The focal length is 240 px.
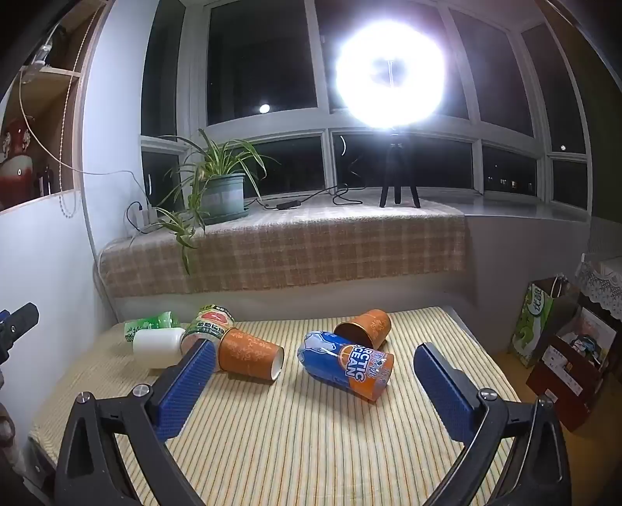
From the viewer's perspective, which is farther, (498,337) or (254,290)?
(498,337)

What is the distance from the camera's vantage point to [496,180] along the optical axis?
3.560 feet

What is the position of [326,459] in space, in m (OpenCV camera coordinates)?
(0.015, 0.208, 0.203)

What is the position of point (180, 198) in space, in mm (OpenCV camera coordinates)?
(-689, -377, 1076)

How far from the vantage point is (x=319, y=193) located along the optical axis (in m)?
1.155

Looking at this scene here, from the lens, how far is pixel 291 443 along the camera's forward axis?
0.745 feet

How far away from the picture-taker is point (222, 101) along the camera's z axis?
97.2cm

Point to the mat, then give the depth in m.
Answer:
(311, 428), 0.246 m

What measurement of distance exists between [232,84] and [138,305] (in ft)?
3.826

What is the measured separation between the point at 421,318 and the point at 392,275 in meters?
0.111

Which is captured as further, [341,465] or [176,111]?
[176,111]

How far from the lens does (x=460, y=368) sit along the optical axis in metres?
0.297

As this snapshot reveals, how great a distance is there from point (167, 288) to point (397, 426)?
0.542 metres

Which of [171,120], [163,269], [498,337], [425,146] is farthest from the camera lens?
[425,146]

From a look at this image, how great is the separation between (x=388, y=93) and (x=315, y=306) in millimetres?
531

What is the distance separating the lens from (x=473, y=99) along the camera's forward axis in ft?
2.988

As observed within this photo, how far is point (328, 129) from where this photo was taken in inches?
40.49

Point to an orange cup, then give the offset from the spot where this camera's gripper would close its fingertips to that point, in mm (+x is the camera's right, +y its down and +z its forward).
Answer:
(249, 356), offset (-89, 84, 182)

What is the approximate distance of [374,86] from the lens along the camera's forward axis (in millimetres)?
441
